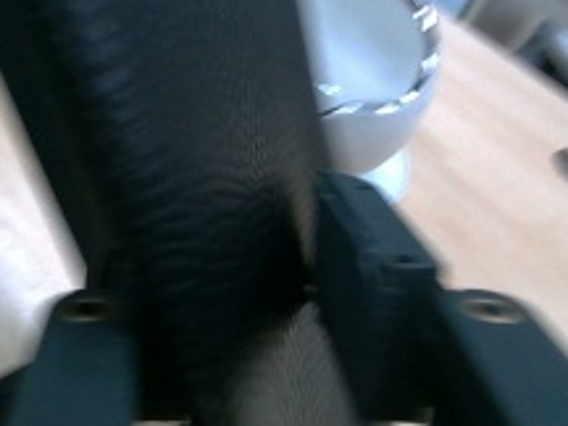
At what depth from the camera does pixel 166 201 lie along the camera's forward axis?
72mm

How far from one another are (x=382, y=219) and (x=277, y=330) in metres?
0.02

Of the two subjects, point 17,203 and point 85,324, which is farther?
point 17,203

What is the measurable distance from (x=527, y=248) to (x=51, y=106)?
344 millimetres

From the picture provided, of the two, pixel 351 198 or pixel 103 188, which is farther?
pixel 351 198

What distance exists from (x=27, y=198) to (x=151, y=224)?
0.721 feet

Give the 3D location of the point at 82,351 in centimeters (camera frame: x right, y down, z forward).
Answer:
(-2.3, 1.6, 6.4)

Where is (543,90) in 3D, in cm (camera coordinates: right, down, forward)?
(21.6, -10.4, 51.1)

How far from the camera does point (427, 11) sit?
0.902 feet

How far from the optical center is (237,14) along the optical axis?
0.09 meters

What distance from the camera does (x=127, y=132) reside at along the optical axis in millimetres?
67

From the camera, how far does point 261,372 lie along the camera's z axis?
90mm

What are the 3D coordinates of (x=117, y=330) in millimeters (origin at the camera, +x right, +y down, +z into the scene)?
(-20, 14, 68)

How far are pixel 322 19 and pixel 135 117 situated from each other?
27.6 cm

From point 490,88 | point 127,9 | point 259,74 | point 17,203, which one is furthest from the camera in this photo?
point 490,88

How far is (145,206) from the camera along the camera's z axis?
0.229ft

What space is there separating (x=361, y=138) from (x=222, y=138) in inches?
6.90

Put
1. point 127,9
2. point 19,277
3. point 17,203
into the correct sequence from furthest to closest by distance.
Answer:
point 17,203 → point 19,277 → point 127,9

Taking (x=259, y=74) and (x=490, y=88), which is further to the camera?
(x=490, y=88)

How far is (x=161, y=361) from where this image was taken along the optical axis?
2.95 inches

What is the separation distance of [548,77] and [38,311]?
6.288 feet

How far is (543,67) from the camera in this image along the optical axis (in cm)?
186.5

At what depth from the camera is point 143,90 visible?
0.07 meters
